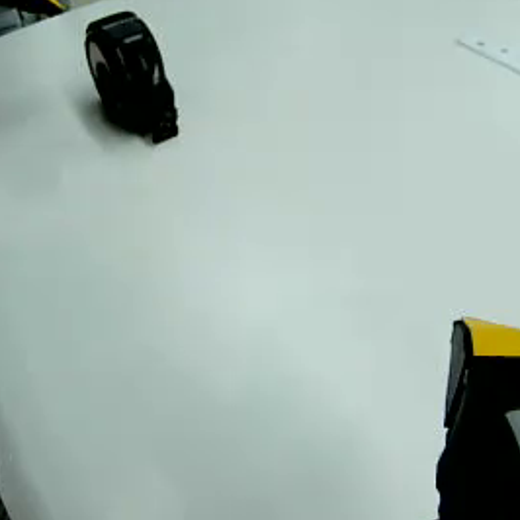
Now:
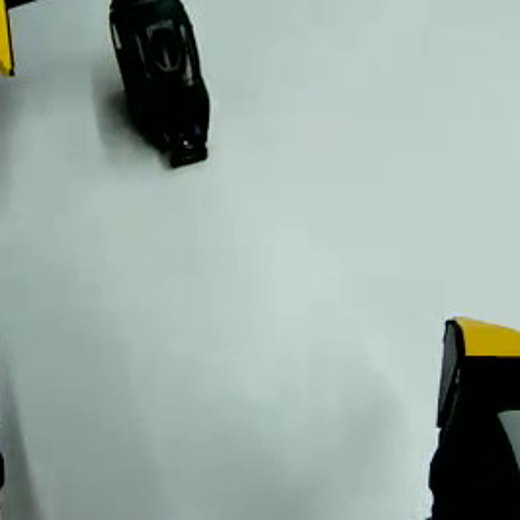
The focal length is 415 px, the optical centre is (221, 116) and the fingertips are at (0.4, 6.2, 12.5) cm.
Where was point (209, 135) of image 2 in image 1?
[175, 120]
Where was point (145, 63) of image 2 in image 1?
[126, 67]
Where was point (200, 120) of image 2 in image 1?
[169, 108]
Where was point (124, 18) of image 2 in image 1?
[102, 37]
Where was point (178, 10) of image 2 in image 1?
[143, 27]
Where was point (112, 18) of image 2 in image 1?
[89, 40]
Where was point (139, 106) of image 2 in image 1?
[119, 104]
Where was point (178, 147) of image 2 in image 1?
[156, 128]
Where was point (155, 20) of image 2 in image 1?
[128, 35]
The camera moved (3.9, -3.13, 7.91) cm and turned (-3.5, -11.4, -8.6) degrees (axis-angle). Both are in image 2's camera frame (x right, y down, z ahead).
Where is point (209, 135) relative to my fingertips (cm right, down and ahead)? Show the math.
Match in image 1: (175, 120)
Lens distortion: small
With the camera's turn undone = (175, 120) rotated by (3.5, 11.4, 8.6) degrees = (259, 94)
Disparity in x = 259 - 209 = 50 px
Pixels from centre = 259 - 221 = 38 px
Depth = (focal length · move right - pixels from centre · move ahead) / disparity = (415 · 3.9 - 38 · 7.91) / 50 = (1618.5 - 300.58) / 50 = 1317.92 / 50 = 26.4 cm
Right of the camera = (x - centre x) · depth / focal length = (209 - 221) · 26.4 / 415 = -0.8 cm
Down from the camera = (y - centre y) · depth / focal length = (135 - 116) · 26.4 / 415 = 1.2 cm
Offset = (right, down, depth) - fingertips = (-0.8, 1.2, 26.4) - (0.4, 6.2, 12.5) = (-1.2, -5.0, 13.9) cm
Between the fingers? no
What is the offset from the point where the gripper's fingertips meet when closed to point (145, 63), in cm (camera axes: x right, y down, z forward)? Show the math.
Match in image 1: (126, 67)
Lens distortion: small
With the camera's turn undone = (126, 67) rotated by (3.5, 11.4, 8.6) degrees = (219, 35)
Disparity in x = 219 - 145 = 74 px
Pixels from centre = 219 - 221 = -2 px
Depth = (focal length · move right - pixels from centre · move ahead) / disparity = (415 · 3.9 - (-2) · 7.91) / 74 = (1618.5 - (-15.82)) / 74 = 1634.32 / 74 = 22.1 cm
Right of the camera = (x - centre x) · depth / focal length = (145 - 221) · 22.1 / 415 = -4.0 cm
Down from the camera = (y - centre y) · depth / focal length = (63 - 116) · 22.1 / 415 = -2.8 cm
Offset = (right, down, depth) - fingertips = (-4.0, -2.8, 22.1) - (0.4, 6.2, 12.5) = (-4.4, -9.0, 9.6) cm
Between the fingers? no
